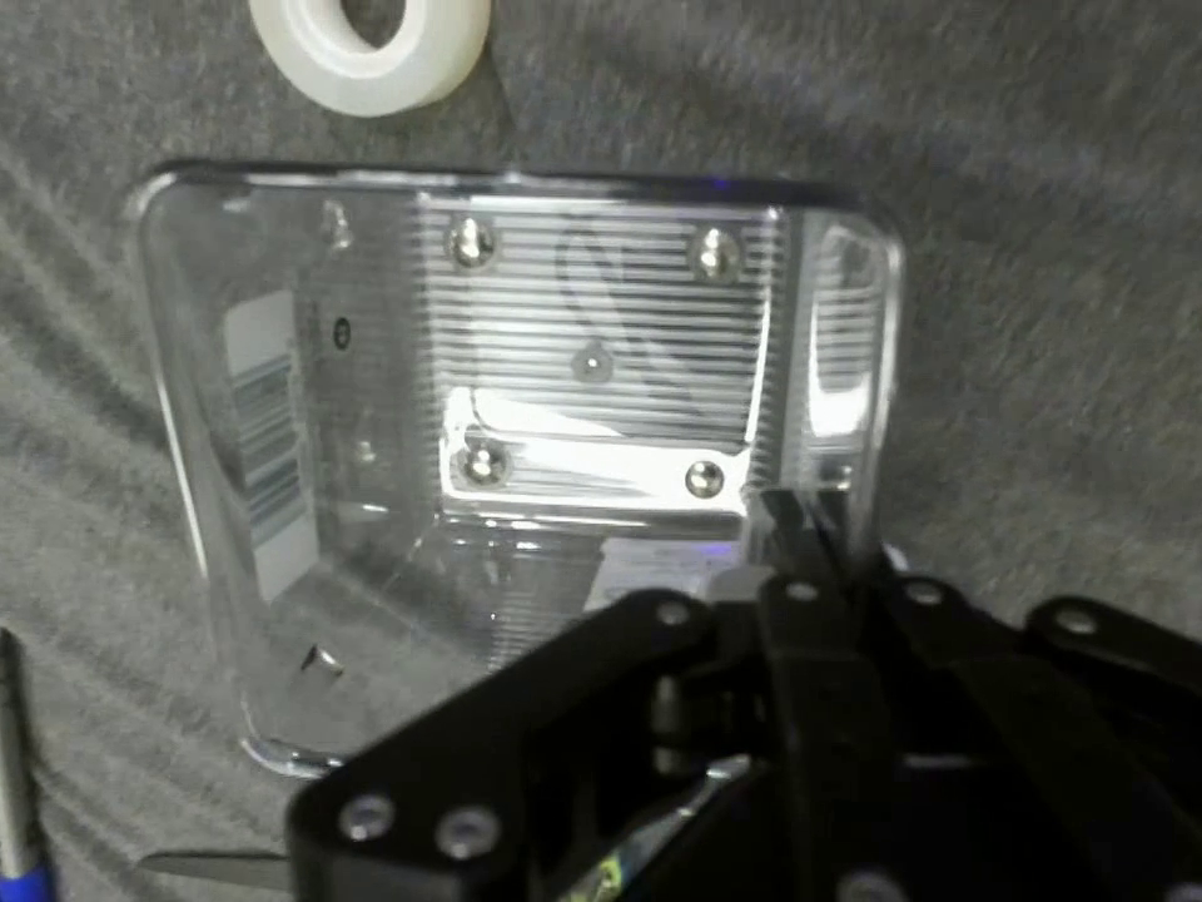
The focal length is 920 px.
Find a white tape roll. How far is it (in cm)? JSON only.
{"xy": [364, 79], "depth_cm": 22.8}
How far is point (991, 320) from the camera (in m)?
0.237
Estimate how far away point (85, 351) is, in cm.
28.1
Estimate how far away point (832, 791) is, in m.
0.081
